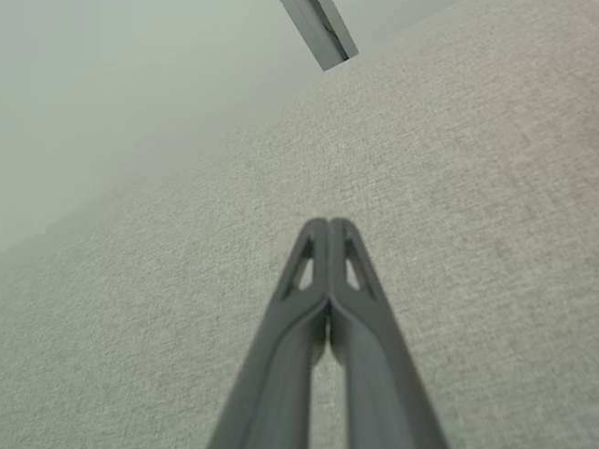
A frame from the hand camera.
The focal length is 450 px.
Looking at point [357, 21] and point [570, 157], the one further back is point [357, 21].
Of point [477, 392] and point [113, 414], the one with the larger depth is point [113, 414].
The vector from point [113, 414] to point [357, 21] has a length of 23.7 in.
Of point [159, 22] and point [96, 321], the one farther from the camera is point [159, 22].
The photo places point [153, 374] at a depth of 9.0 in.
